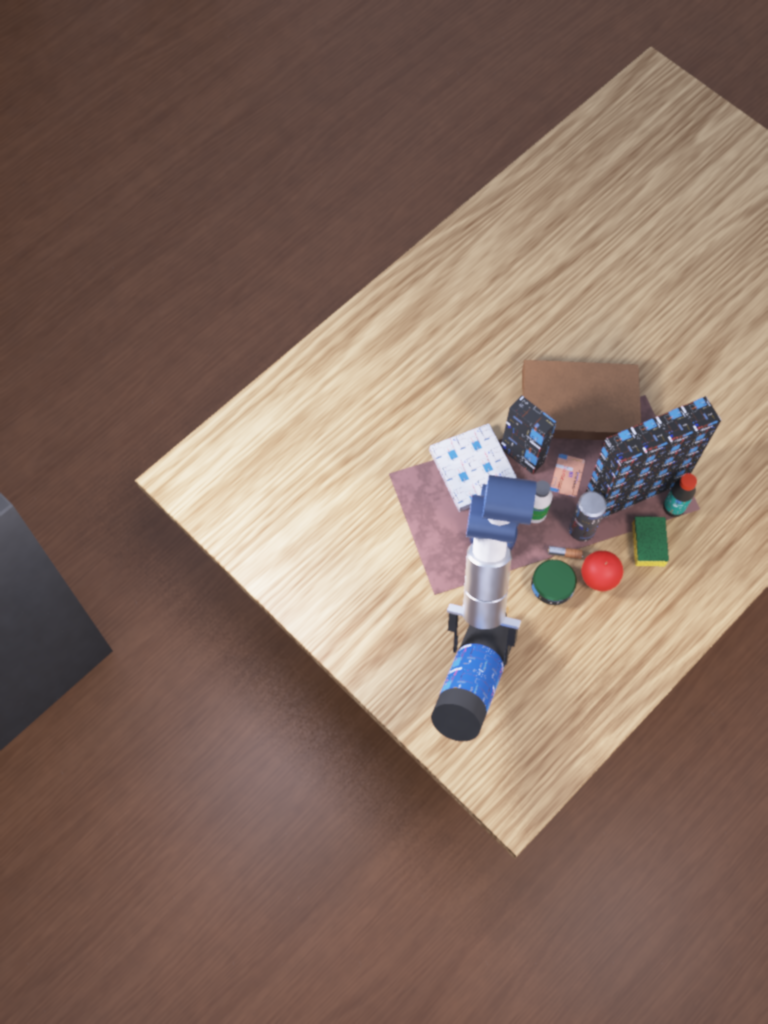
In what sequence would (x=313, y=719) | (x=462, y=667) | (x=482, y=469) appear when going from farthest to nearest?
1. (x=313, y=719)
2. (x=482, y=469)
3. (x=462, y=667)

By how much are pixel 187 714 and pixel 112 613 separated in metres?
0.33

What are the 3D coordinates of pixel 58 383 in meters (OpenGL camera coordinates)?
(-0.883, 0.349, -3.317)

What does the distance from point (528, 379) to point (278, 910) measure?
132.7 centimetres

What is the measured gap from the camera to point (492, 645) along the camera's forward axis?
7.151ft

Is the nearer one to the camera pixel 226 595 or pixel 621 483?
pixel 621 483

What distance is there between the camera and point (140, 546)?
3134 millimetres

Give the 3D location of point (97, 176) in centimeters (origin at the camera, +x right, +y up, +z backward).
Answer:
(-84.1, 98.5, -358.7)

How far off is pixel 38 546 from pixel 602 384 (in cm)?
117.3

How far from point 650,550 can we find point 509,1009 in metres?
1.11

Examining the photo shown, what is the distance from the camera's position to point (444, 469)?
8.033 feet

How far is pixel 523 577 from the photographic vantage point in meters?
2.39

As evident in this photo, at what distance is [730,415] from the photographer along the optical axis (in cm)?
253.0

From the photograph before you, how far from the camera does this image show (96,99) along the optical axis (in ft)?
12.14

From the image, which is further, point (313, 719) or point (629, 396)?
point (313, 719)

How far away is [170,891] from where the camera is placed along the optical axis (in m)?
2.80

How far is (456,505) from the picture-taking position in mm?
2439
